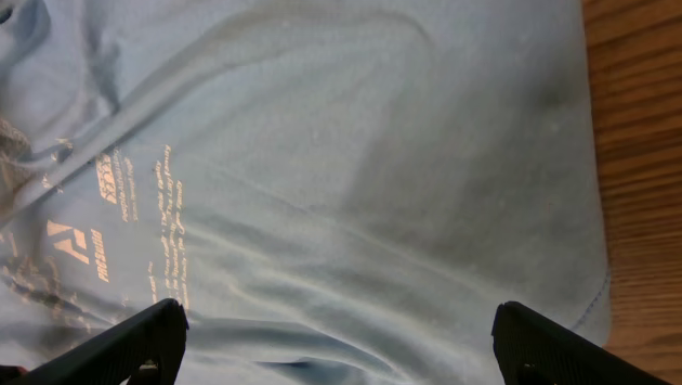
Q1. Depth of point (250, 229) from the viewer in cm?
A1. 23.1 cm

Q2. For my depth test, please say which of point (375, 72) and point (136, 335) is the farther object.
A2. Point (375, 72)

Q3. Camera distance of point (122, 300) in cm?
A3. 32.3 cm

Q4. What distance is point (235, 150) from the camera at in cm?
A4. 21.2 cm

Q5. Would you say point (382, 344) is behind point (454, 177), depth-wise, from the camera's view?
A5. Yes

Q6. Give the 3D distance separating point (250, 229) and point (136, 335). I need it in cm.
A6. 15.9 cm

